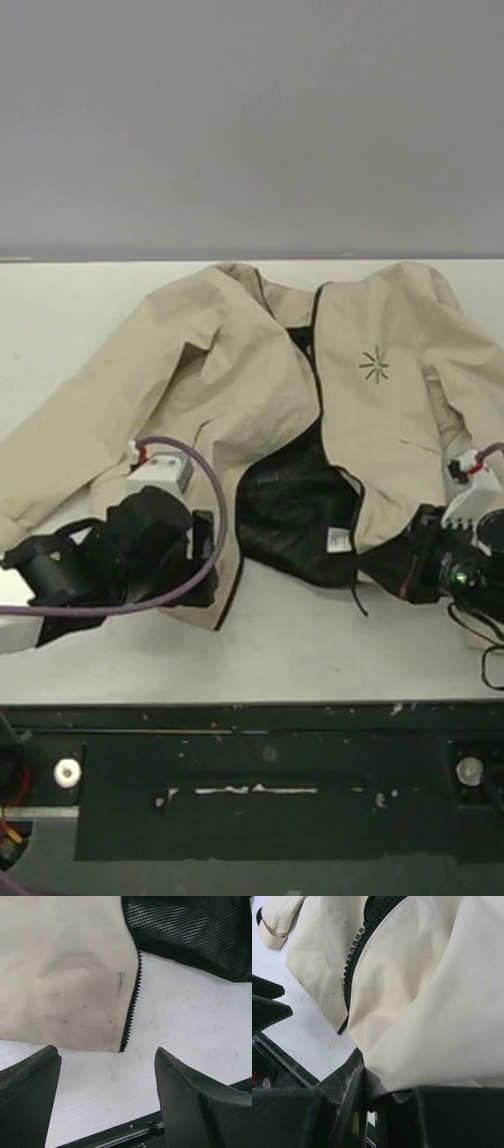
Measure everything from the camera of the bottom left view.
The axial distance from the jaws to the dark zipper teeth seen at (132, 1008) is 0.078 meters.
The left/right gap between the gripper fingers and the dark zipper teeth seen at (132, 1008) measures 0.024 meters right.
